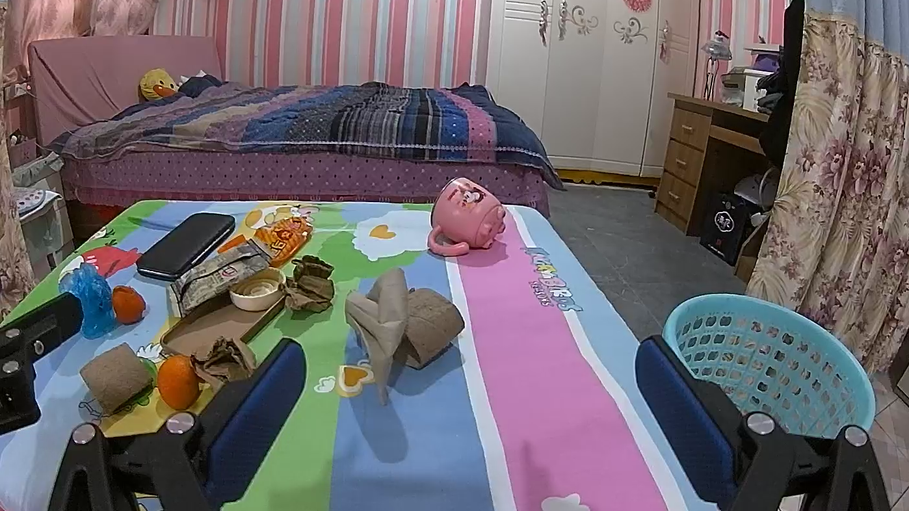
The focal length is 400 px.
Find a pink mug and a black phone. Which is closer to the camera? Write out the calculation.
Pink mug: pixel (468, 215), depth: about 47.6 cm
Black phone: pixel (190, 242), depth: about 41.6 cm
Compare the depths: 41.6 < 47.6
Closer: black phone
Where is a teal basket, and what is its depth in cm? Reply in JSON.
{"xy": [772, 359], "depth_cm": 36.3}
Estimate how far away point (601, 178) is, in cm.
276.8
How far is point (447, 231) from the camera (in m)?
0.492
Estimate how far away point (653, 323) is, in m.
1.211
